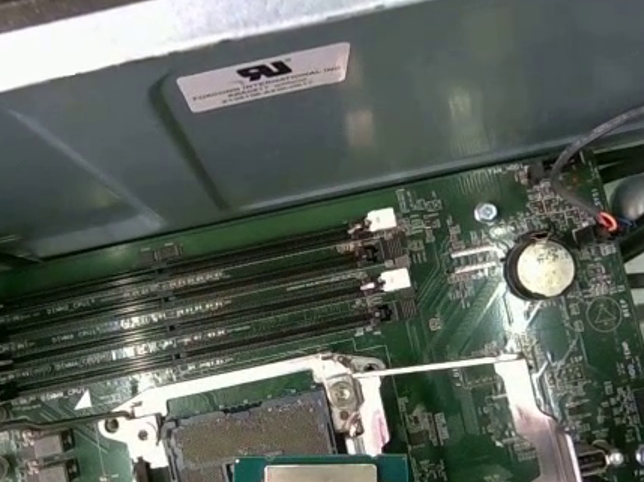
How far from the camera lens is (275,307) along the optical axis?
21.0cm

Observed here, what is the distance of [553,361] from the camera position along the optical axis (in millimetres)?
213

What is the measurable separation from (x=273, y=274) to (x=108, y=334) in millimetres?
63

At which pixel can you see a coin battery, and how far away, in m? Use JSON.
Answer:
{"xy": [535, 269], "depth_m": 0.211}

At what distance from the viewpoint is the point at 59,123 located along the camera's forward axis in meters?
0.11

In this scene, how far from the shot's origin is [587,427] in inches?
8.28

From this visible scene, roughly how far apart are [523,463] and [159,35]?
19.4 cm

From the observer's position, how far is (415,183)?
219 mm

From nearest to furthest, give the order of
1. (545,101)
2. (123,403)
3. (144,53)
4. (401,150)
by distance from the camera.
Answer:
(144,53)
(545,101)
(401,150)
(123,403)

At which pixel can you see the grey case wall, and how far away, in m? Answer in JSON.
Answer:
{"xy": [251, 132], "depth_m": 0.135}

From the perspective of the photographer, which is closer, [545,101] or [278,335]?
[545,101]

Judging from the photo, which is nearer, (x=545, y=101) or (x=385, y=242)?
(x=545, y=101)

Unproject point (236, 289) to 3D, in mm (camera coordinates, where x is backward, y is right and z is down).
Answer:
(-210, -31, 17)

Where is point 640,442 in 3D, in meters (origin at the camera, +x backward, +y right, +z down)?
(-0.211, 0.111, 0.070)

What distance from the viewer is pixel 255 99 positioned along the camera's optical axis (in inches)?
4.59

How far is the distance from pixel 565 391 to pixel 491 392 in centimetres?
2.6

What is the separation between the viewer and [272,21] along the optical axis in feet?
0.22

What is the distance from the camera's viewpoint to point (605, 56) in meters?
0.14

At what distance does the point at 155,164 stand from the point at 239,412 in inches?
4.02

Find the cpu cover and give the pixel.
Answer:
(538, 433)
